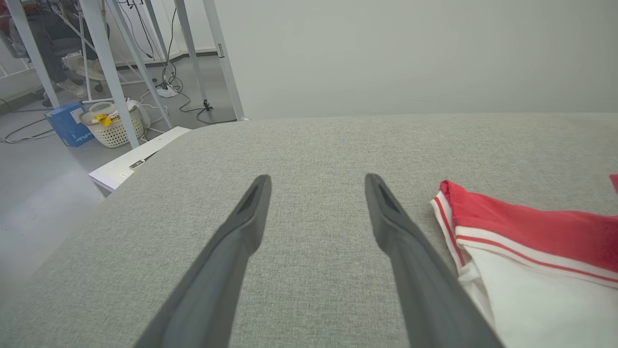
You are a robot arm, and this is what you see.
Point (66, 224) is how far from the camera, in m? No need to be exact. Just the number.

0.72

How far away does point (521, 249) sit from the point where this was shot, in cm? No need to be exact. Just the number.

16

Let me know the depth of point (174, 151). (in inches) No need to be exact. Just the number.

14

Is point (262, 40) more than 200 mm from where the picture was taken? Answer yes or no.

yes

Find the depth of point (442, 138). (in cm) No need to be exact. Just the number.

30

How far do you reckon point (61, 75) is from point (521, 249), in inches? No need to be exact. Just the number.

101

